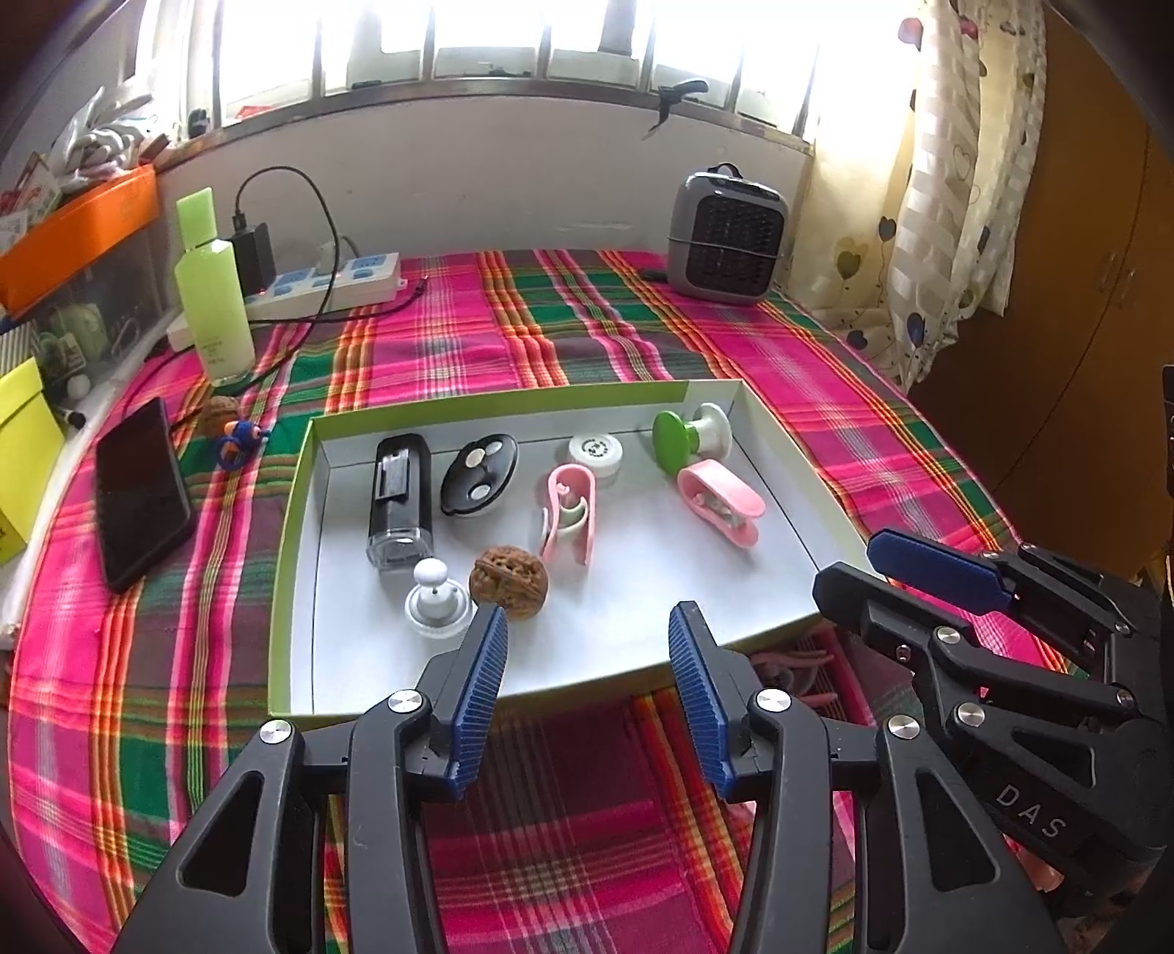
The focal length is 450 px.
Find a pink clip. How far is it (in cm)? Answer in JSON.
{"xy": [711, 488], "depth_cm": 20.4}
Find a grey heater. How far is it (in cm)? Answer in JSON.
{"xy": [727, 220], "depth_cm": 35.0}
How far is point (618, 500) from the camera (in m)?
0.222
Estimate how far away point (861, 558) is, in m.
0.177
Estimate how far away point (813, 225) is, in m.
0.560
